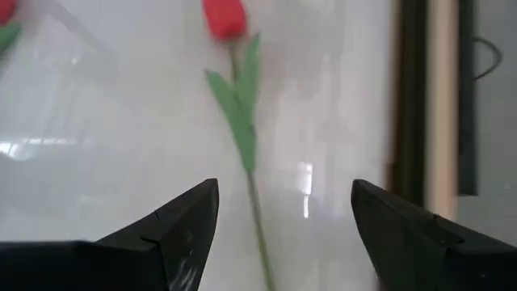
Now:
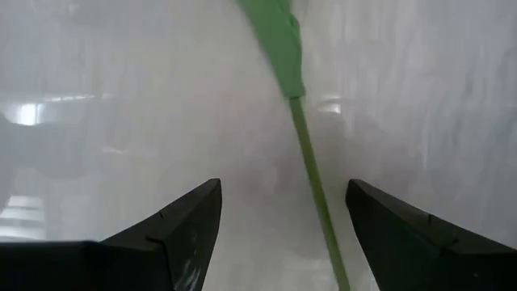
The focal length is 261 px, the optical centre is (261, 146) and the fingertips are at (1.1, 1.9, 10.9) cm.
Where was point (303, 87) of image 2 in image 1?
[254, 163]
